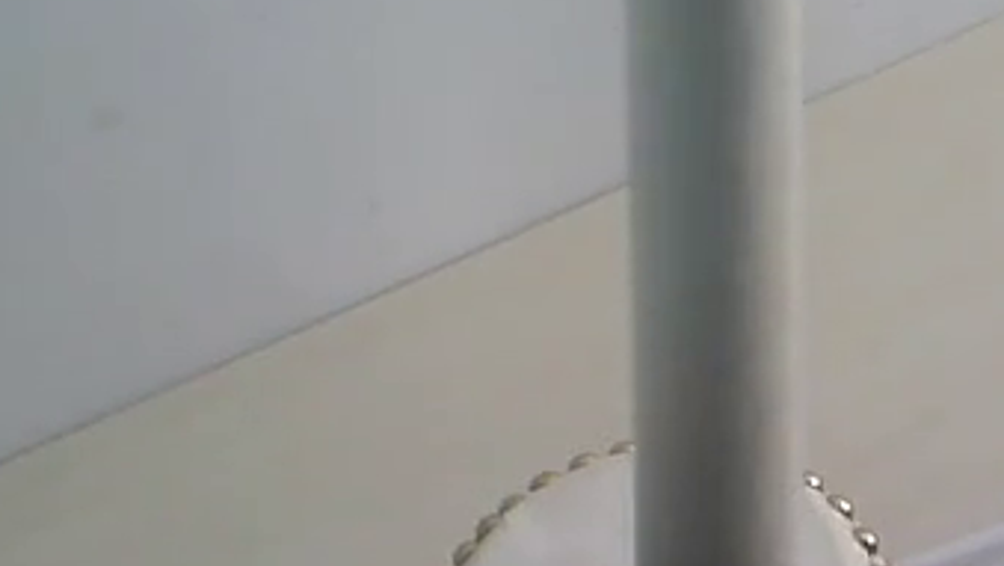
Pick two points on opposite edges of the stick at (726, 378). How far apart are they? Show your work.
True size ≈ 1.2 cm
Edge pixels: (634, 379), (793, 378)
Size in pixels = √((793 − 634)² + (379 − 378)²) = 159 px
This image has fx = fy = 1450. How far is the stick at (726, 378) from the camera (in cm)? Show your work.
Depth = focal length × true size / size in pixels = 1450 × 1.2 / 159 = 10.9 cm
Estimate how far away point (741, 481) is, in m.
0.11
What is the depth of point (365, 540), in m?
0.53
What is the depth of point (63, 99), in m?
0.52
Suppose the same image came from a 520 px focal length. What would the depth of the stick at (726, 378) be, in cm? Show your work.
Depth = focal length × true size / size in pixels = 520 × 1.2 / 159 = 3.9 cm
